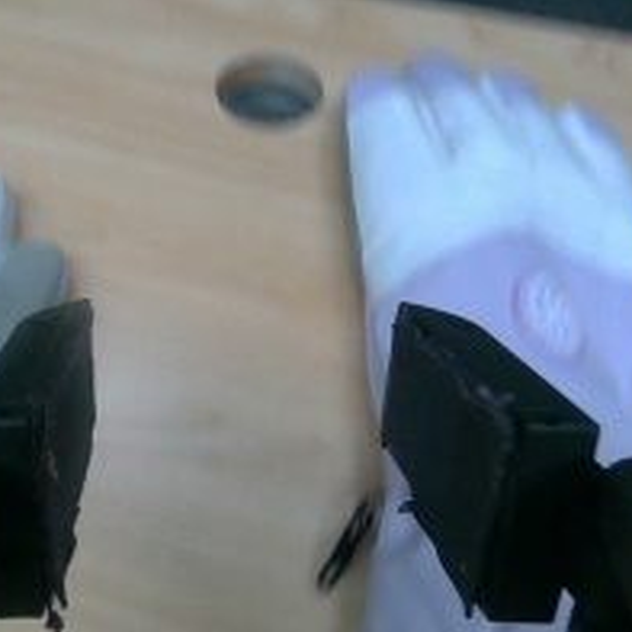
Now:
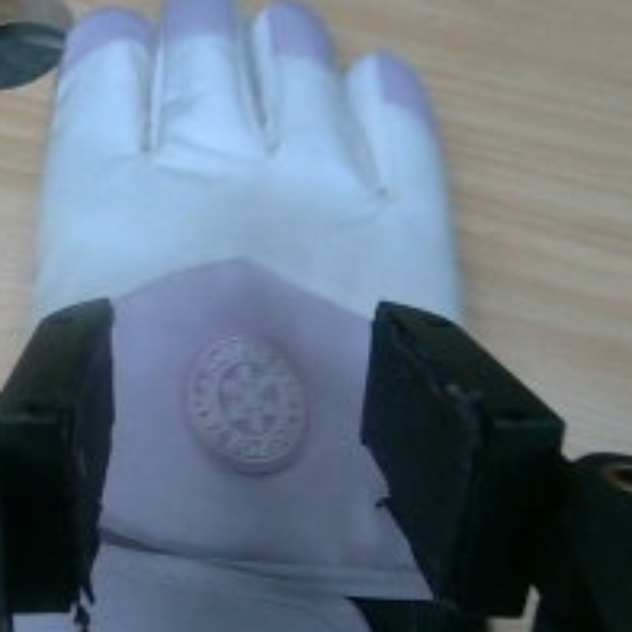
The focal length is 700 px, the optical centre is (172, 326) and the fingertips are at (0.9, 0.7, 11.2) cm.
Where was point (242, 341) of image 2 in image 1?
[542, 276]
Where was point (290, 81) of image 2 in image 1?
[526, 118]
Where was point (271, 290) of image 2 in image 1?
[551, 246]
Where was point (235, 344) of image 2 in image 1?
[539, 277]
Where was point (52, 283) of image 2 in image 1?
[388, 245]
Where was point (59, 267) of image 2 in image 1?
[393, 233]
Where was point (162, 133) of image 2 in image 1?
[450, 146]
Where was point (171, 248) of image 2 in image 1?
[479, 217]
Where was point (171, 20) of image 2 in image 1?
[426, 76]
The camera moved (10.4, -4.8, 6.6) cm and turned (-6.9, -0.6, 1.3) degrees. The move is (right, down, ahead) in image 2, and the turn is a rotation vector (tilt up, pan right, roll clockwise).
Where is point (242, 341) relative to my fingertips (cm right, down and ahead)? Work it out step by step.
Match in image 1: (542, 276)
Lens distortion: small
Without the rotation = (542, 276) rotated by (6.9, 0.6, -1.3) degrees = (556, 181)
Parallax in x = 556 - 242 = 314 px
Pixels from centre = 556 - 172 = 384 px
Depth = (focal length * move right - pixels from centre * move ahead) / parallax = (700 * 10.4 - 384 * 6.6) / 314 = (7280 - 2534.4) / 314 = 4745.6 / 314 = 15.1 cm
Right of the camera = (x - centre x) * depth / focal length = (242 - 172) * 15.1 / 700 = 1.5 cm
Down from the camera = (y - centre y) * depth / focal length = (341 - 326) * 15.1 / 700 = 0.3 cm
Offset = (right, down, depth) - fingertips = (1.5, 0.3, 15.1) - (0.9, 0.7, 11.2) = (0.6, -0.4, 3.9) cm
Between the fingers? no
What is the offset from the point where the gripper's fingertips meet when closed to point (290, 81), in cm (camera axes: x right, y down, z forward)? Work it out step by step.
Match in image 1: (526, 118)
Lens distortion: small
Without the rotation = (526, 118) rotated by (6.9, 0.6, -1.3) degrees = (546, 12)
Parallax in x = 546 - 290 = 256 px
Pixels from centre = 546 - 172 = 374 px
Depth = (focal length * move right - pixels from centre * move ahead) / parallax = (700 * 10.4 - 374 * 6.6) / 256 = (7280 - 2468.4) / 256 = 4811.6 / 256 = 18.8 cm
Right of the camera = (x - centre x) * depth / focal length = (290 - 172) * 18.8 / 700 = 3.2 cm
Down from the camera = (y - centre y) * depth / focal length = (81 - 326) * 18.8 / 700 = -6.6 cm
Offset = (right, down, depth) - fingertips = (3.2, -6.6, 18.8) - (0.9, 0.7, 11.2) = (2.3, -7.3, 7.6) cm
Between the fingers? no
